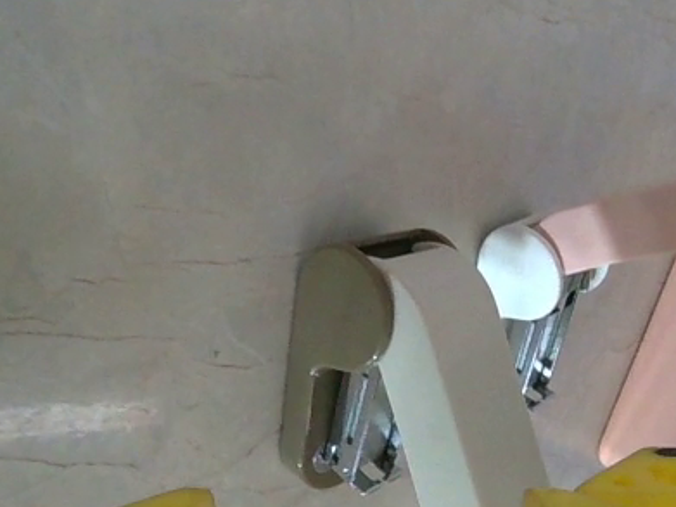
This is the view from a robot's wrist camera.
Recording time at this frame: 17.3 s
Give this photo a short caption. Two staplers on a veined surface
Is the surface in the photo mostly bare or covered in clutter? Mostly bare
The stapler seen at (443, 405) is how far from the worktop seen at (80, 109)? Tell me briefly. 8.1 cm
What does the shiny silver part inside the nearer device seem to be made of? Metal
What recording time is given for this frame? 17.3 s
